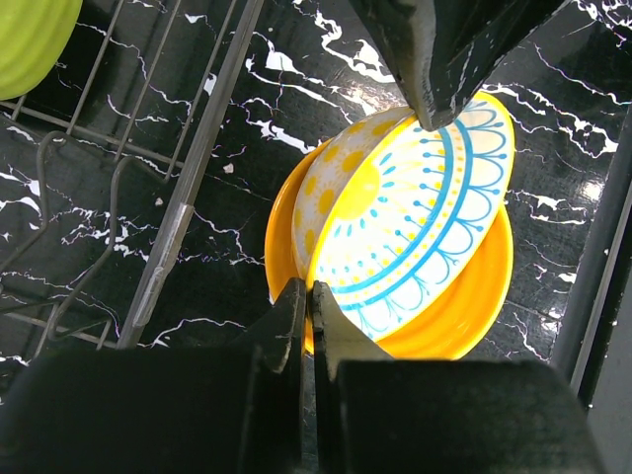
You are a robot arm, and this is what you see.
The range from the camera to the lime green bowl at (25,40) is 202 millimetres.
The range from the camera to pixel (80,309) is 234 millimetres.
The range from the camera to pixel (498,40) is 99 millimetres.
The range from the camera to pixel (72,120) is 218 millimetres.
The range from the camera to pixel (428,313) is 208 millimetres.
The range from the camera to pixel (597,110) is 287 millimetres.
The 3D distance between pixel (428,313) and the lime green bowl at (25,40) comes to 259 millimetres.
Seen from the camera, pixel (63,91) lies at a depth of 239 millimetres.
